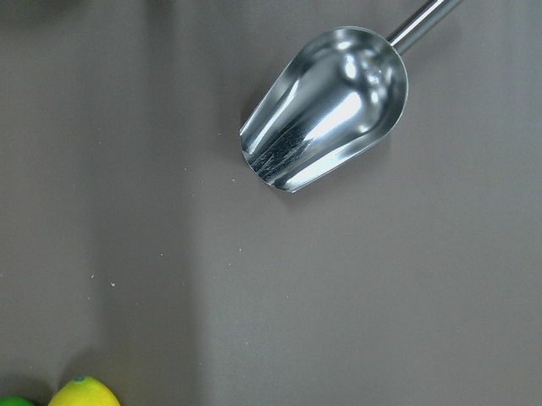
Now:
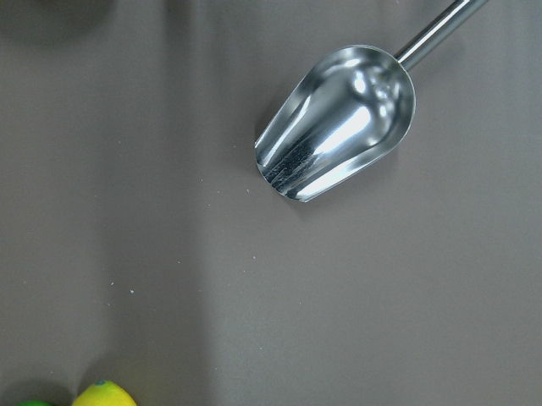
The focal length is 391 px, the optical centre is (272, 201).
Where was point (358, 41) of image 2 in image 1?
[350, 22]
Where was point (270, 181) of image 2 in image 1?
[257, 170]
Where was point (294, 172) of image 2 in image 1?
[281, 161]
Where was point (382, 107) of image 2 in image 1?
[374, 93]
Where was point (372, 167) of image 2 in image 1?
[363, 155]
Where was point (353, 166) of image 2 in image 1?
[344, 154]
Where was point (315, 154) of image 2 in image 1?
[304, 141]
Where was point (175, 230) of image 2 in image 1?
[158, 221]
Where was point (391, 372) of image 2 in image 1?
[381, 367]
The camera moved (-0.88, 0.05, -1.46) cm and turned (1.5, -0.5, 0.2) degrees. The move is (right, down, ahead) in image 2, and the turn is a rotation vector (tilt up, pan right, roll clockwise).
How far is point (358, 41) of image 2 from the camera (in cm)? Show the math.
Match in image 1: (350, 22)
Lens distortion: small
Corrected for the turn = (350, 22) rotated by (-1.5, 0.5, -0.2) degrees = (352, 34)
Parallax in y = 34 - 41 = -7 px, too small to triangulate
Depth ≈ 36.8 cm
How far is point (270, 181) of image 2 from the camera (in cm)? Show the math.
Match in image 1: (257, 170)
Lens distortion: small
Corrected for the turn = (257, 170) rotated by (-1.5, 0.5, -0.2) degrees = (260, 180)
Parallax in x = 260 - 270 = -10 px
Pixels from centre = 260 - 272 = -12 px
Depth = (focal length × move right - pixels from centre × move ahead) / parallax = (391 × (-0.88) - (-12) × (-1.46)) / (-10) = (-344.08 - 17.52) / (-10) = -361.6 / (-10) = 36.2 cm
